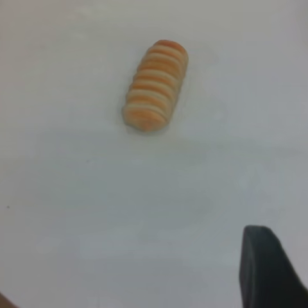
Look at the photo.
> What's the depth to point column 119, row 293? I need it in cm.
The camera is 40.1 centimeters from point column 119, row 293.
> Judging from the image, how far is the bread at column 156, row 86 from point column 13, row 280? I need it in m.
0.275 meters
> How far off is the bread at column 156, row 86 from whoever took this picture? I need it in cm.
I'd say 49.1 centimeters.
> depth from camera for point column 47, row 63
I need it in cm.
54.4 centimeters.
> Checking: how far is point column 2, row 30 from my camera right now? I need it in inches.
Looks like 22.4 inches.
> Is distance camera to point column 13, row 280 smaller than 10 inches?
No
